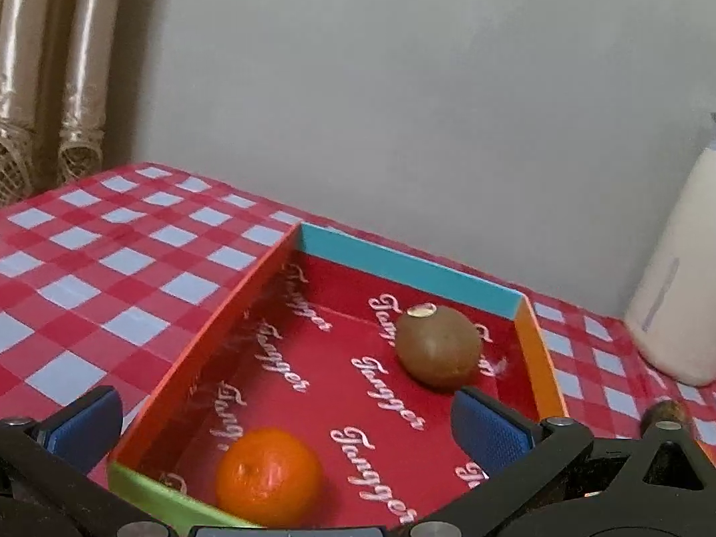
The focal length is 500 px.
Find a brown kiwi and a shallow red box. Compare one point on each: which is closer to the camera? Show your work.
Brown kiwi: at (439, 348), depth ≈ 26.9 cm
Shallow red box: at (217, 328), depth ≈ 21.1 cm
Depths: 21.1 < 26.9
Answer: shallow red box
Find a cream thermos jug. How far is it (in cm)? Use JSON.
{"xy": [711, 248], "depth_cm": 31.0}
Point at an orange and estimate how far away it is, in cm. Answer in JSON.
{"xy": [268, 473], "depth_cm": 16.4}
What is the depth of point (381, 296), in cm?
33.0
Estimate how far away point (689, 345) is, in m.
0.333
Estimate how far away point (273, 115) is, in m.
0.546
